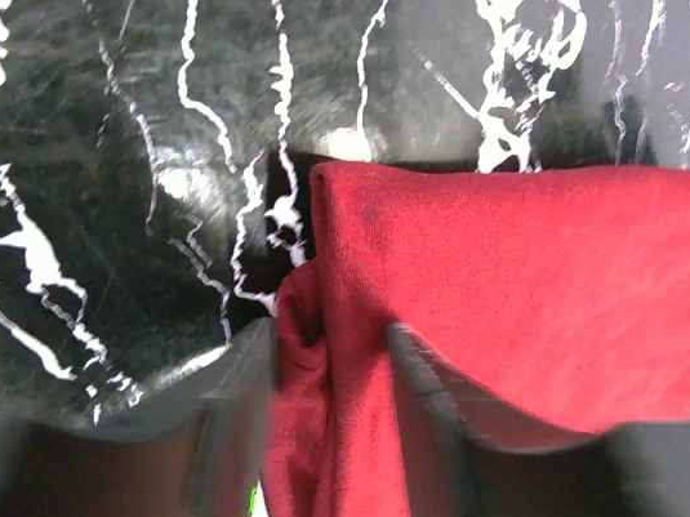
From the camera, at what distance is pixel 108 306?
128mm

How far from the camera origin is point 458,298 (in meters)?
0.16

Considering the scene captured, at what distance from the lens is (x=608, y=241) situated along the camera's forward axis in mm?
195

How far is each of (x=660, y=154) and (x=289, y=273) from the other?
8.24 inches

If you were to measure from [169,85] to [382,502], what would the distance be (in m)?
0.14

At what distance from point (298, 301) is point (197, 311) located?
29 millimetres

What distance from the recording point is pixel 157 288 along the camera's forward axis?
134mm

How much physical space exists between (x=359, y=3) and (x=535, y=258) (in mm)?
102

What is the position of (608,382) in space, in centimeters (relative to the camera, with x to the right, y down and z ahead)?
(12.5, 5.9, 23.7)

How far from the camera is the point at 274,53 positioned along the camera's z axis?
135mm

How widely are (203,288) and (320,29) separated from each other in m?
0.08

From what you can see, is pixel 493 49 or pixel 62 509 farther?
pixel 493 49

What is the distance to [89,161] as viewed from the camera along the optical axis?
0.386ft

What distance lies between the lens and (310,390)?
0.494 ft

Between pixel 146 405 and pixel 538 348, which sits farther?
pixel 538 348

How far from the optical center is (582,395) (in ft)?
0.75

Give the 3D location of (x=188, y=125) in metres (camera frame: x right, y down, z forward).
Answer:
(-0.040, -0.034, 0.128)

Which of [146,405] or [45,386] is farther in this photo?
[45,386]

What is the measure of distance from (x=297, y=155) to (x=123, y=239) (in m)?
0.05

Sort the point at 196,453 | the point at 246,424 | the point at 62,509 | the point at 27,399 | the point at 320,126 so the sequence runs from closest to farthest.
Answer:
1. the point at 62,509
2. the point at 196,453
3. the point at 246,424
4. the point at 27,399
5. the point at 320,126

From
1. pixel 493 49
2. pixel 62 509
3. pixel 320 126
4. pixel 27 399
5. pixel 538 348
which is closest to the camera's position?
pixel 62 509

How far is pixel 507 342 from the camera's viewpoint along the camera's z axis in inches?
7.38

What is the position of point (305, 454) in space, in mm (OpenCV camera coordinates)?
(-13, 63, 158)
